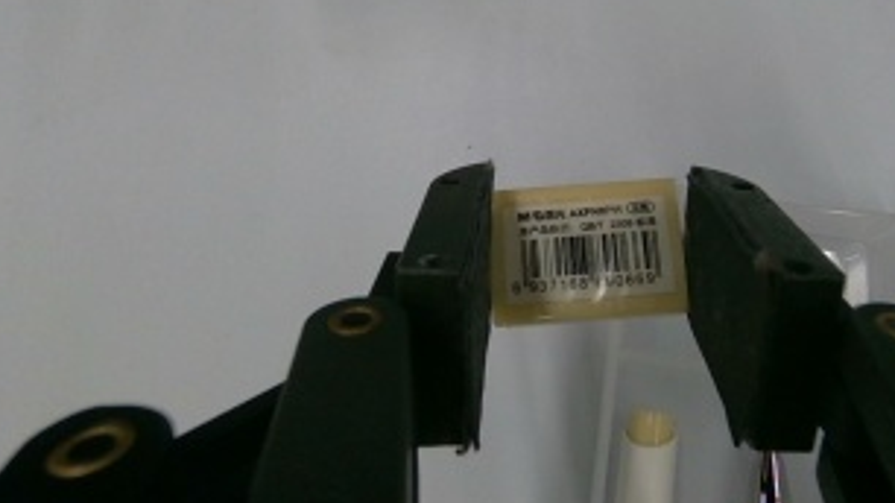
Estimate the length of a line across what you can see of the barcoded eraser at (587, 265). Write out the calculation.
Actual size ~ 2.0 cm
Endpoints: (583, 186), (591, 320)
Size in pixels = sqrt((591 - 583)**2 + (320 - 186)**2) = 134 px
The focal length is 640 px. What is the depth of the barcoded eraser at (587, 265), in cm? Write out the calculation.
Depth = focal length * actual size / size in pixels = 640 * 2.0 / 134 = 9.6 cm
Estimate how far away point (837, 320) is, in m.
0.063
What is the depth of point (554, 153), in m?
0.184
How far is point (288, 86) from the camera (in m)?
0.192
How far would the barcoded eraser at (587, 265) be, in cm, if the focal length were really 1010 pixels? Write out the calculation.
Depth = focal length * actual size / size in pixels = 1010 * 2.0 / 134 = 15.1 cm
